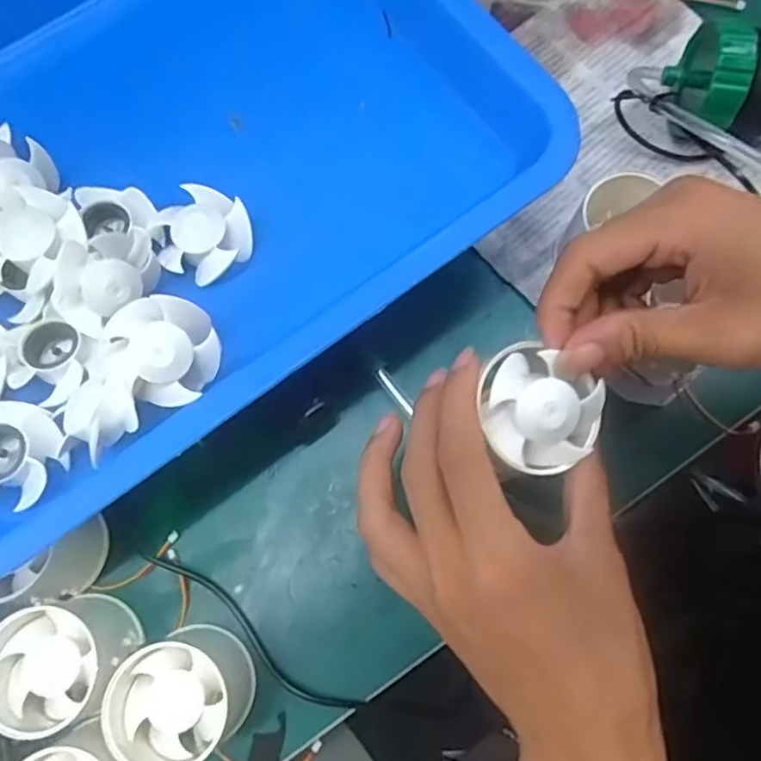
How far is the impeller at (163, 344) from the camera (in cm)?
26.0
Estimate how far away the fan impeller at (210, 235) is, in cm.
29.3
